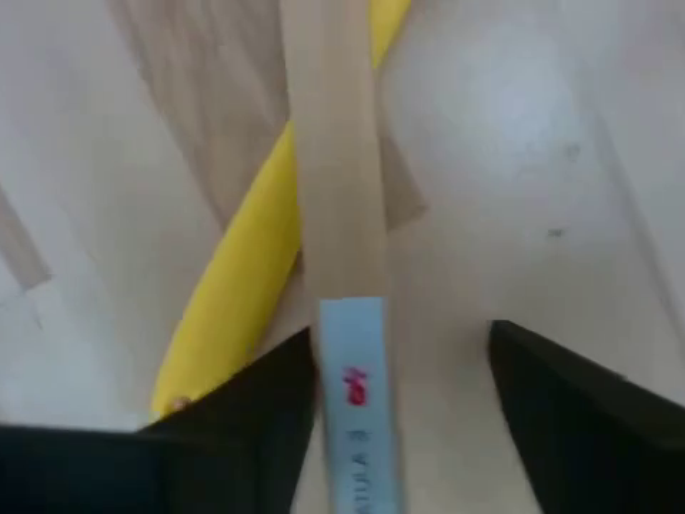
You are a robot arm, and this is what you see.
how much further back is the spot at (72, 351) compared to the spot at (381, 471)
Answer: ~36 millimetres
depth check: the spot at (114, 377) vs the pale wooden handle seen at (334, 214), which is farther
Answer: the spot at (114, 377)
For the log: distance between the spot at (328, 406) and the spot at (598, 154)?
Answer: ~82 millimetres
